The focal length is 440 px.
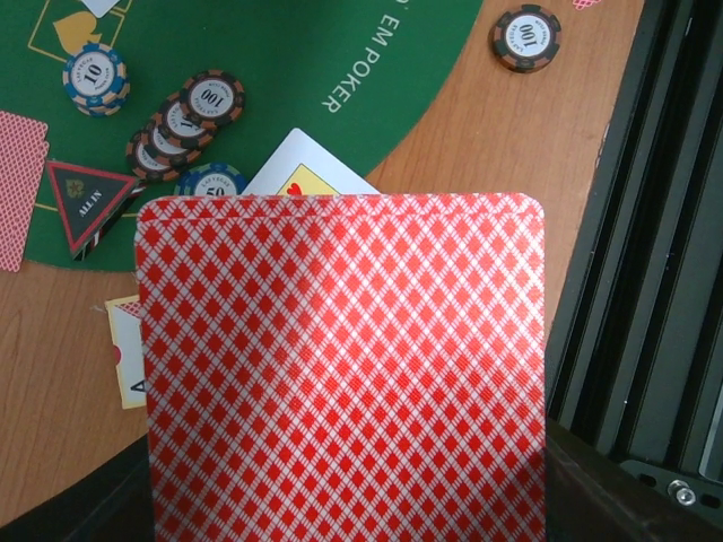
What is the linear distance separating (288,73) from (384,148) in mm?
78

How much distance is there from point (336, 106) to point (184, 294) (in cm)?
23.3

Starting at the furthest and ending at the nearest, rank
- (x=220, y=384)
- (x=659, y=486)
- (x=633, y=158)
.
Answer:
1. (x=633, y=158)
2. (x=659, y=486)
3. (x=220, y=384)

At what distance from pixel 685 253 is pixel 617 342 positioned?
0.214 feet

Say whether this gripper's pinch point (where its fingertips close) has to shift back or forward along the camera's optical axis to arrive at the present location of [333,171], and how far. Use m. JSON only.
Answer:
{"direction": "forward", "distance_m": 0.173}

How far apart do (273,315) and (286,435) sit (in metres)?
0.019

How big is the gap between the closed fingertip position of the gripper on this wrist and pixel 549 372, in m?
0.214

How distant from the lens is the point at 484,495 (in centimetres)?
7.3

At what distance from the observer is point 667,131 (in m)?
0.272

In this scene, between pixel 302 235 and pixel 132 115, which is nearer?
pixel 302 235

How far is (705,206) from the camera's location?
0.259 meters

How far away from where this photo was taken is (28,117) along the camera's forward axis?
289 millimetres

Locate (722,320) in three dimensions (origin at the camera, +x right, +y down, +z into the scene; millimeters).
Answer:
(213, 27, 255)

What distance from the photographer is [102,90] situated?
0.892ft

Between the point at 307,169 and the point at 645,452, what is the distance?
0.853 ft

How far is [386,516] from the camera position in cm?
7.2

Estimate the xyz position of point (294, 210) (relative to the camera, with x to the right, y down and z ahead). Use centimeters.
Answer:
(-1.0, -1.0, 6.9)

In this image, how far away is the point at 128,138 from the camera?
0.929 ft

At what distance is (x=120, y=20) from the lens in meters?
0.287

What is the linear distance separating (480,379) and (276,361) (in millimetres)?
33

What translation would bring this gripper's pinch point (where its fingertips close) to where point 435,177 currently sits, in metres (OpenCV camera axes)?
(0.047, -0.092, 0.174)

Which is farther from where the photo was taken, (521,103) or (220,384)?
(521,103)

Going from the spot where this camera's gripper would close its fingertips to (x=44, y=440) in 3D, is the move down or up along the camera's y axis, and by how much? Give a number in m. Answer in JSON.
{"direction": "down", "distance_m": 0.073}

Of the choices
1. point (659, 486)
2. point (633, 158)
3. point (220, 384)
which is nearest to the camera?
point (220, 384)

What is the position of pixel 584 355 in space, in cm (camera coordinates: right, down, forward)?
(14.2, 5.1, 27.3)

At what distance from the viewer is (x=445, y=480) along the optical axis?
72 millimetres

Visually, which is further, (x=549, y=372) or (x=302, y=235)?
(x=549, y=372)
